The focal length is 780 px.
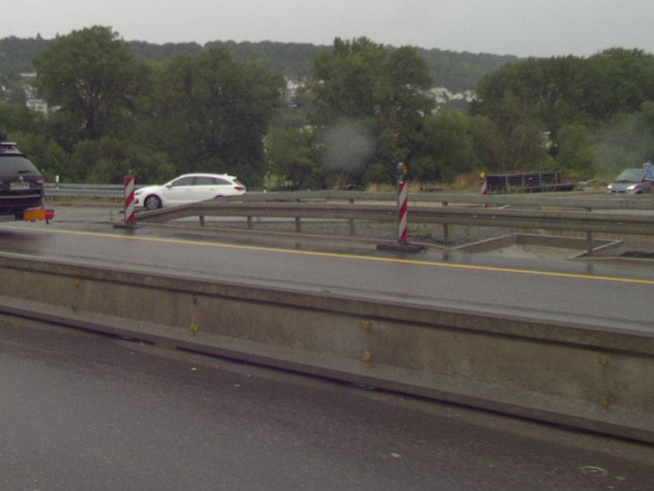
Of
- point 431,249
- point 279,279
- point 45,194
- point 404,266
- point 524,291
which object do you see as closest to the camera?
point 524,291

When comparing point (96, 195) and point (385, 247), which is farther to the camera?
point (96, 195)

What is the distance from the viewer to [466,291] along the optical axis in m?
9.82

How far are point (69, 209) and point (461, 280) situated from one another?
30.9ft

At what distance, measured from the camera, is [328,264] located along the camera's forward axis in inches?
491

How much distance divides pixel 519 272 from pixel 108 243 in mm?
7698

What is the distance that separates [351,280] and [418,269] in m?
1.55

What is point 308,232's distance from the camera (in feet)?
58.8

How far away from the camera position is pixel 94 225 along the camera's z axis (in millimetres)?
19295

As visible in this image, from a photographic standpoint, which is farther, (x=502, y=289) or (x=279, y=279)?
(x=279, y=279)

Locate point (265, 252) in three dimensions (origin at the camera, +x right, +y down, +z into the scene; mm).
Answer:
(-1069, 119, 13681)

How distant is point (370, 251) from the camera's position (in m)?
14.4

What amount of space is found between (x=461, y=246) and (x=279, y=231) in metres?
4.59

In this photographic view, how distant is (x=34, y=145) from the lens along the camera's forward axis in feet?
52.8

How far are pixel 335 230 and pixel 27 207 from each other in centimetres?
719

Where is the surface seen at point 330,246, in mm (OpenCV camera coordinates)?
(20, 5, 14898)

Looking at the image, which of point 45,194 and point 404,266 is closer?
point 404,266

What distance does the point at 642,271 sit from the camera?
12.4m

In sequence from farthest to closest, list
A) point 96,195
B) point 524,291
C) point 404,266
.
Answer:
1. point 96,195
2. point 404,266
3. point 524,291

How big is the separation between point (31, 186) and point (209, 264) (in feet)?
16.9

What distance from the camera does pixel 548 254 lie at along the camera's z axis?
53.0 ft

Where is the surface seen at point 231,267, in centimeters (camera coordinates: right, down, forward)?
(-146, 32, 1193)

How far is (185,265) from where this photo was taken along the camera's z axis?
1183 cm
